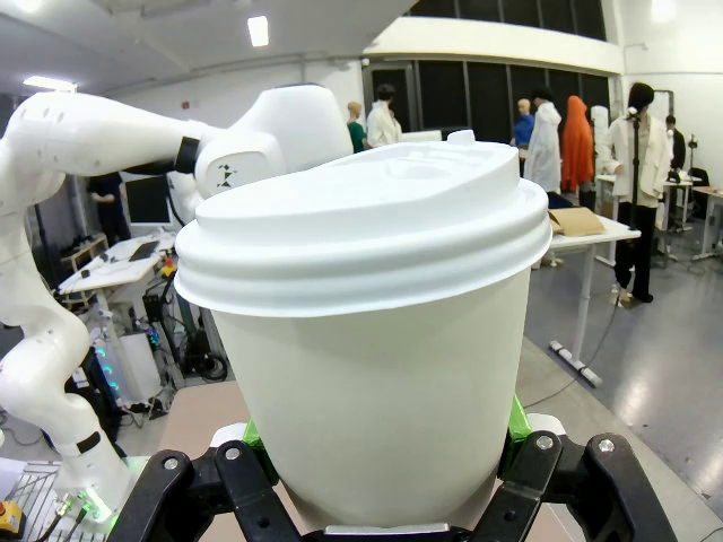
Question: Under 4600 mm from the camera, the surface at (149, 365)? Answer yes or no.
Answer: yes

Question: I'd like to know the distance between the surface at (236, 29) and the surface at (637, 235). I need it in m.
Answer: 3.930 m

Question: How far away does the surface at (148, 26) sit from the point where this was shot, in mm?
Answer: 2622 mm

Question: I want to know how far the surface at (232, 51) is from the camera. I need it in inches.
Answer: 175.0 in

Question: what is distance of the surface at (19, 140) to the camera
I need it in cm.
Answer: 36.6 cm

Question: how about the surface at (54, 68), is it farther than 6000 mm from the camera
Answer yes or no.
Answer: no

